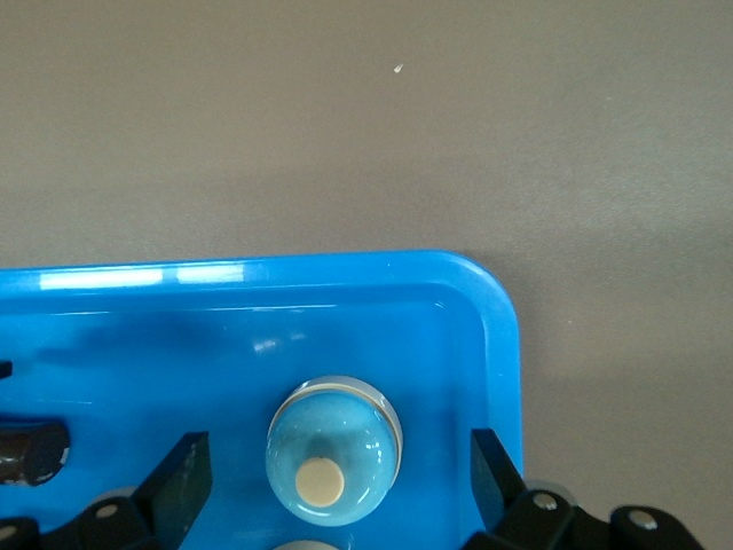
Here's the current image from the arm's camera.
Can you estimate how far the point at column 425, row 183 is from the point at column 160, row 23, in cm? About 15.8 cm apart.
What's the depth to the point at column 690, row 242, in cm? Its depth is about 20.1 cm.
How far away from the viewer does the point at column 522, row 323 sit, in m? Roughly 0.210 m from the viewpoint.
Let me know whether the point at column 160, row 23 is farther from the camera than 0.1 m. yes
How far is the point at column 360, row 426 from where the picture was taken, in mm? 187 mm from the camera.
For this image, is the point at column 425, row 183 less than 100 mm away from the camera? no
